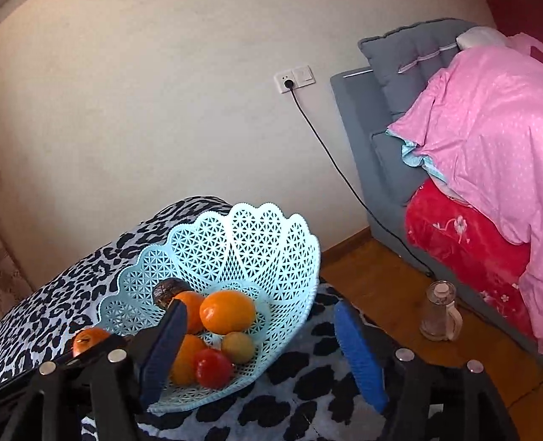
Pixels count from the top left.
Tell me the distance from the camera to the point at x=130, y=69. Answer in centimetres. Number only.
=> 78.9
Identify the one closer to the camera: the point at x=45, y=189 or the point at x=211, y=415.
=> point at x=211, y=415
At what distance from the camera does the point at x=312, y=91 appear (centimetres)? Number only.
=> 105.5
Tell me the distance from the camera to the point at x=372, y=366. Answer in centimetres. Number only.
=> 7.0
